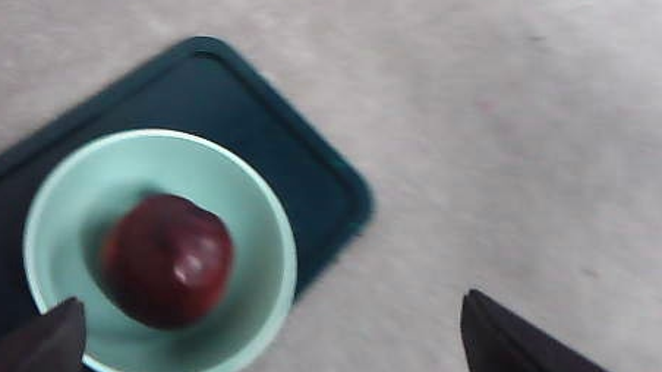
Quick check: is the plum more than 0.1 m wide? Yes or no?
Answer:
No
To be placed on the plum, does the teal bowl at x=251, y=183 have to go down or up in the frame?
Answer:
down
Which horizontal direction should the plum be moved so that it is in the centre of the image, not off to one side?
Answer:
right
